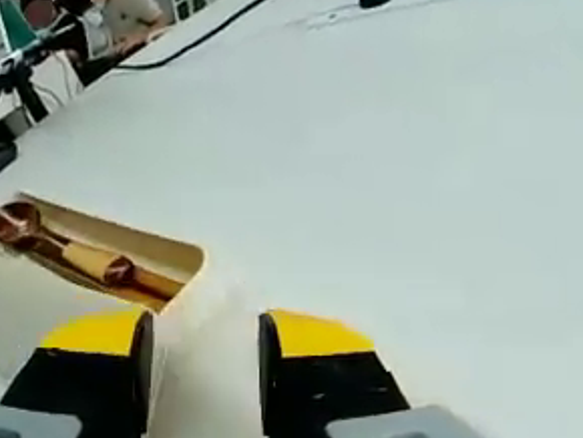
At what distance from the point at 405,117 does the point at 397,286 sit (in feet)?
0.39

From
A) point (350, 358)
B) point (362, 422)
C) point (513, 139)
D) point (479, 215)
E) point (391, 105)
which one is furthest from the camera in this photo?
point (391, 105)

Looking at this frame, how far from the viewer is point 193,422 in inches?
5.07

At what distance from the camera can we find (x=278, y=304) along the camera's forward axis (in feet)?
0.53

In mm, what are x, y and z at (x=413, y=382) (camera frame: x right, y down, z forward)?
(38, 50, 118)

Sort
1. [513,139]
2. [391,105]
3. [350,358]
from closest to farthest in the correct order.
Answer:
[350,358] → [513,139] → [391,105]

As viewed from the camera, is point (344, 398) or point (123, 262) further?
point (123, 262)

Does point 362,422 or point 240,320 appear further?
point 240,320

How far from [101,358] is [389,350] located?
86 millimetres

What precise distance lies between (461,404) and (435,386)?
0.035ft

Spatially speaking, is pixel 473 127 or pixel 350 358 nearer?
pixel 350 358

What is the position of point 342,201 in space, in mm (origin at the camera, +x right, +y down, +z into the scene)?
(24, -7, 196)

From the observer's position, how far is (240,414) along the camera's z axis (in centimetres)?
12.7

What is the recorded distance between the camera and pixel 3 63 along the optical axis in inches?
19.18

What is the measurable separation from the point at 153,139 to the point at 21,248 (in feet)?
0.49

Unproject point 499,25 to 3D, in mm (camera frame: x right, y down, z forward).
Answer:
(167, -134, 273)

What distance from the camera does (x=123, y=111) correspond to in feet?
1.49

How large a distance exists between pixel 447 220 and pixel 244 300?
0.09 m

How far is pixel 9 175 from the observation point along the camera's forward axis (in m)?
0.43

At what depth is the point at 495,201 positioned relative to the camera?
158 millimetres

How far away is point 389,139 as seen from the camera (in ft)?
0.72

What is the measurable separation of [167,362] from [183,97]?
32.0cm

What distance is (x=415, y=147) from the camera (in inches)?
8.11
